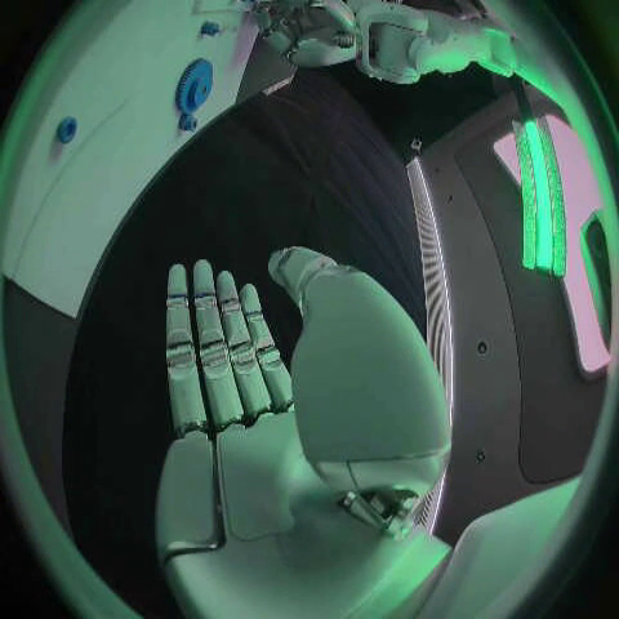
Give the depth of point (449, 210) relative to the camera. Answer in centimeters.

approximately 140 centimeters

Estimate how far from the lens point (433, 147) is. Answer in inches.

approximately 64 inches

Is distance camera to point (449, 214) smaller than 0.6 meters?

no

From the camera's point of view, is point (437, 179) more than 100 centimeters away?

yes

